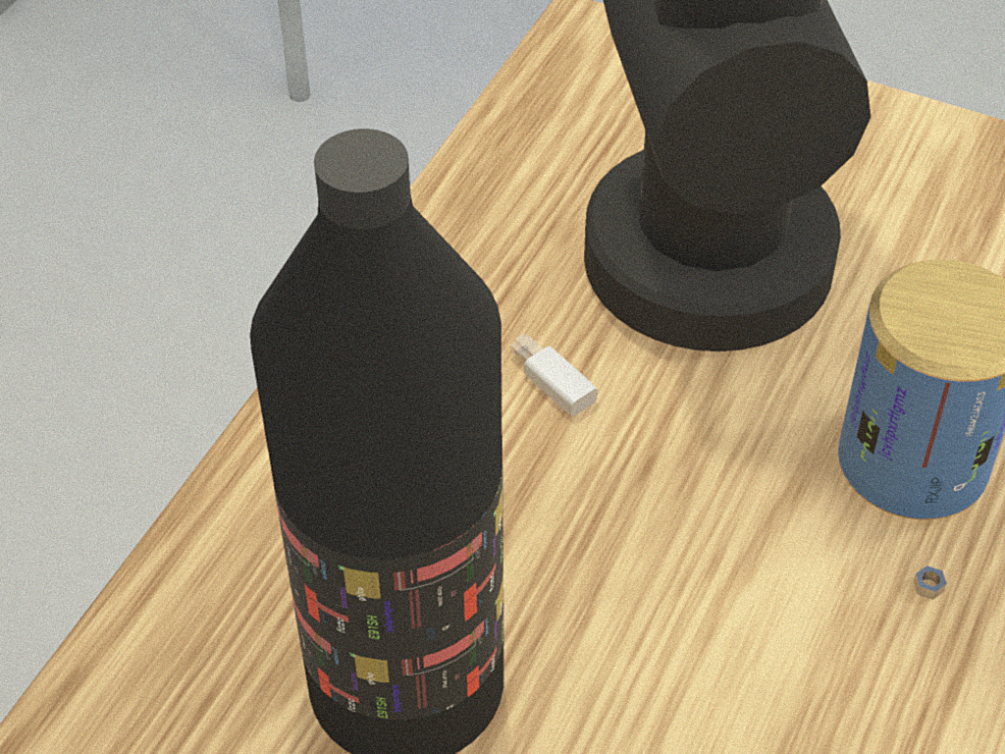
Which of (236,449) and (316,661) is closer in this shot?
(316,661)

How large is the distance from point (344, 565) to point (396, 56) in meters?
1.80

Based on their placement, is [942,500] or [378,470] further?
[942,500]

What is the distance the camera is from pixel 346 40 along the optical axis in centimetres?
240.2

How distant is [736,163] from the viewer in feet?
2.73

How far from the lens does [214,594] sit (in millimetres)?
823

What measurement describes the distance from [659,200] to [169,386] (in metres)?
1.19

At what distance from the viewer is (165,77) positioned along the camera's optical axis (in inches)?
92.65

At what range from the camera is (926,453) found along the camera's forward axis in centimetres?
80.7

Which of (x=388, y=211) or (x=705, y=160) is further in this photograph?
(x=705, y=160)

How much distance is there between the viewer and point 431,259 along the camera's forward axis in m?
0.58

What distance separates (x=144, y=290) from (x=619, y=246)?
1269mm

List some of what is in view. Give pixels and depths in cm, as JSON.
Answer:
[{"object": "can", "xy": [927, 391], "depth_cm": 77.7}, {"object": "nut", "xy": [932, 576], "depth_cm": 82.4}]

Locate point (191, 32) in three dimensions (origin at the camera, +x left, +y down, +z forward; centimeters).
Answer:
(42.6, -47.1, 241.5)

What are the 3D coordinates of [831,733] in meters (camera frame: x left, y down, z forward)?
(-0.144, 0.156, 0.773)

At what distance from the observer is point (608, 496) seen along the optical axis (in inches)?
33.83

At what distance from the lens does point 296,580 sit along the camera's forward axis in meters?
0.69

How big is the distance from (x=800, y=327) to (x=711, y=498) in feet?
0.40
